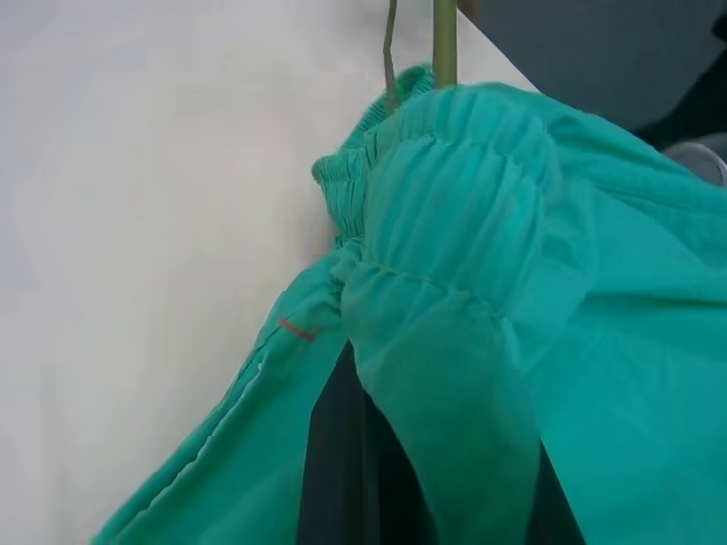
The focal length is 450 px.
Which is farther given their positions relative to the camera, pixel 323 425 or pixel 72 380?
pixel 72 380

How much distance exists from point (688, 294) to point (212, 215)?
233 mm

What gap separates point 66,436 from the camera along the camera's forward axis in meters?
0.21

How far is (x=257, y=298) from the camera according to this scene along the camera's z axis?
23.0cm

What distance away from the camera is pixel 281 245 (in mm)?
243

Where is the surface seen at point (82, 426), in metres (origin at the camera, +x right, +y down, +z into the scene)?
(-0.139, 0.075, 0.215)

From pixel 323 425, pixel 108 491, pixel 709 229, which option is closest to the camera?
pixel 323 425

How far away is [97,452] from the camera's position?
0.21 meters

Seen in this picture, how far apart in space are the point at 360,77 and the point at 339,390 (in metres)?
0.28

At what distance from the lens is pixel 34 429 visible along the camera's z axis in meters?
0.22

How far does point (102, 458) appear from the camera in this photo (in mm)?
204

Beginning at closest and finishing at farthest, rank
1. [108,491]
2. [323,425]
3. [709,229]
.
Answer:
[323,425] < [709,229] < [108,491]

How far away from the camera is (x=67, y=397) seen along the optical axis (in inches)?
8.82

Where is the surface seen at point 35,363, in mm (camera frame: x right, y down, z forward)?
(-179, 49, 238)

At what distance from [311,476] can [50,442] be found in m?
0.22

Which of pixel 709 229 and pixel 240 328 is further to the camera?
pixel 240 328

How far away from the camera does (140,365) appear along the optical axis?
0.22 m

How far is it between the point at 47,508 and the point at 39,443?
3.2 cm

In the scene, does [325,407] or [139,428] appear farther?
[139,428]

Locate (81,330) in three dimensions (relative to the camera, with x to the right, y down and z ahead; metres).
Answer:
(-0.157, 0.032, 0.243)

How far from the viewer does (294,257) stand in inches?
9.35

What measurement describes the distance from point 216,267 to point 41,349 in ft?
0.35

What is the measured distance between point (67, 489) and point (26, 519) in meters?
0.02
